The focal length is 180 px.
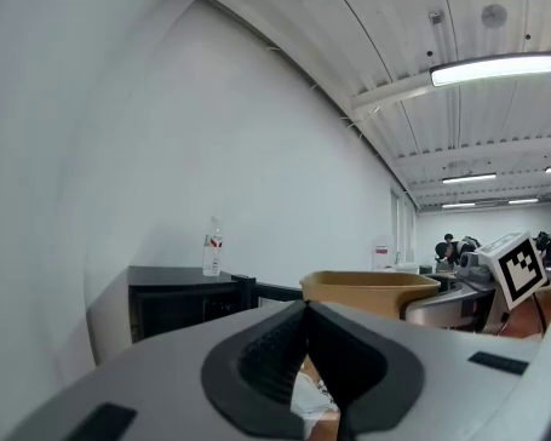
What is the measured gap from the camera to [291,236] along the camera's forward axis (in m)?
1.307

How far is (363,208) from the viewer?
219.4 cm

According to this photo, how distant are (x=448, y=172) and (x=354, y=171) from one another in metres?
2.853

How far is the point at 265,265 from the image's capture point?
1.148 meters

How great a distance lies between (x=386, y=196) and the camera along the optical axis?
9.555 feet

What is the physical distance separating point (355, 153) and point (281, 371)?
2.467 meters

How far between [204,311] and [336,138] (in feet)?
6.354

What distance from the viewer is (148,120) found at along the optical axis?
0.702 meters

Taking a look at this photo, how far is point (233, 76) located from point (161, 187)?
2.736 ft

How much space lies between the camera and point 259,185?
44.80 inches

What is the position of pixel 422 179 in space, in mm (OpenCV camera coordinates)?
(3415, -949, 3411)

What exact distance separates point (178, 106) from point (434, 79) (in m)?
1.828

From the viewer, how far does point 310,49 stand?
4.070 ft

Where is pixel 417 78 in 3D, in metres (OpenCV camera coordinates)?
(1.338, -1.405, 1.164)

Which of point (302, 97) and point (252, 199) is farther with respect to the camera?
point (302, 97)

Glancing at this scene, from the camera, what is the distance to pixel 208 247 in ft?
2.189

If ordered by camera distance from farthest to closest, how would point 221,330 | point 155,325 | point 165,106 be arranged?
point 165,106 > point 155,325 > point 221,330

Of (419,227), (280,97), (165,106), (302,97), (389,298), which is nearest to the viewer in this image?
(389,298)

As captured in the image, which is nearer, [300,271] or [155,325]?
[155,325]

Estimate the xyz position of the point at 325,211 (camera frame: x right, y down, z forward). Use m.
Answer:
(0.449, -0.082, 1.608)

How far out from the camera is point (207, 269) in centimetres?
66.0

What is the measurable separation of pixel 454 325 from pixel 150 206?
3.160 feet
